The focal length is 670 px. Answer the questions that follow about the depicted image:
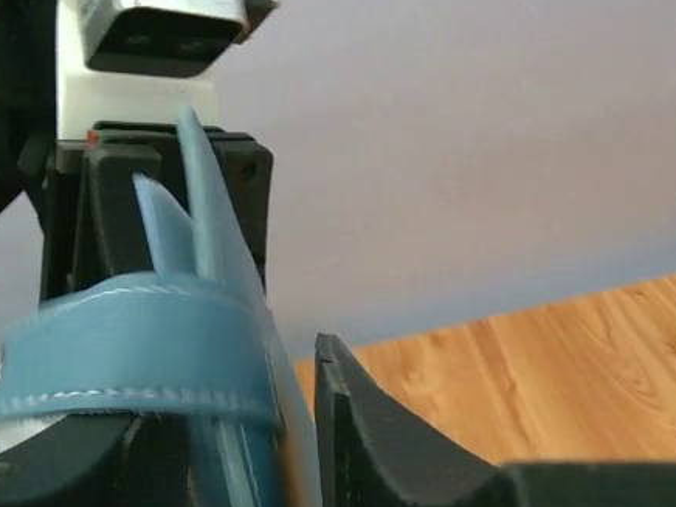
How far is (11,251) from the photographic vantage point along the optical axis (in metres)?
0.691

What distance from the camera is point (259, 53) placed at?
0.618 m

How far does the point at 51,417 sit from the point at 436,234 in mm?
672

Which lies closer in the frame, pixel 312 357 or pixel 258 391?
pixel 258 391

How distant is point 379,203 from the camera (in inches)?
28.41

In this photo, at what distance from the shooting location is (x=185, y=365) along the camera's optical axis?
10.7 cm

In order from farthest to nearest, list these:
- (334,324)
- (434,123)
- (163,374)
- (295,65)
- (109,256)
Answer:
(334,324) → (434,123) → (295,65) → (109,256) → (163,374)

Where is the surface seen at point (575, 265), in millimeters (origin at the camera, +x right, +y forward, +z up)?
(275, 799, -15)

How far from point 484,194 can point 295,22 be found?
27.4 cm

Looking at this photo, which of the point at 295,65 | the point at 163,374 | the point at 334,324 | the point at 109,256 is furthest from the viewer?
the point at 334,324

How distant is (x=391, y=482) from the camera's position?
68mm

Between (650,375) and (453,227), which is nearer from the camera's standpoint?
(650,375)

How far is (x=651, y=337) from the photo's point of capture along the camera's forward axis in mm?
699

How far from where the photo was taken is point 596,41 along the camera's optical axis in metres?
0.657

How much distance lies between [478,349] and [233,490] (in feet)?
2.129

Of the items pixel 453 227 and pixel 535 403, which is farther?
pixel 453 227

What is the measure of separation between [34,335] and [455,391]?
2.037 feet

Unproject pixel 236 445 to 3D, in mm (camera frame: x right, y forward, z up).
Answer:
(-17, 109, -32)

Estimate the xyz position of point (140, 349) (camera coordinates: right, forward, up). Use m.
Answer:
(-0.032, 0.104, -0.015)

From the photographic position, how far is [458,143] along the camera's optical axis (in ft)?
2.286

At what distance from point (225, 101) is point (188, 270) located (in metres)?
0.541

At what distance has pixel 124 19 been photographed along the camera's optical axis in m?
0.185

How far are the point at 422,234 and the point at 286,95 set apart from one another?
22.1cm
